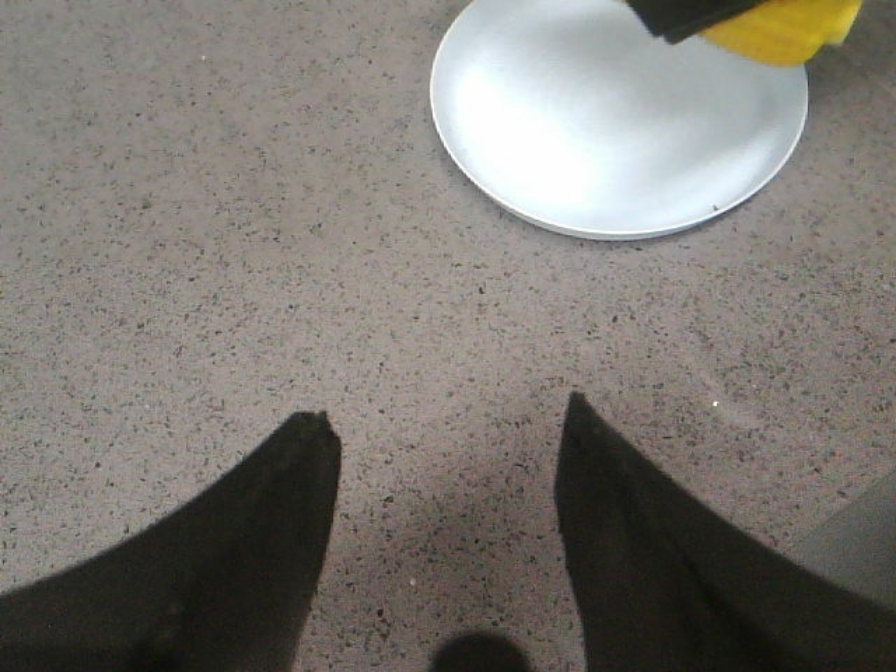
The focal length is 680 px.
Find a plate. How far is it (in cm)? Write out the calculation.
Position in the image: (605, 132)
Opposite edges: (435, 61), (768, 181)
Apparent size = √((768 − 435)² + (181 − 61)²) = 354 px
Real size ≈ 17.5 cm
Distance from the camera = focal length × real size ÷ apparent size = 680 × 17.5 ÷ 354 = 33.6 cm
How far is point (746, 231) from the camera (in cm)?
32.2
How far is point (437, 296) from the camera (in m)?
0.32
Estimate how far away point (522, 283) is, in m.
0.32
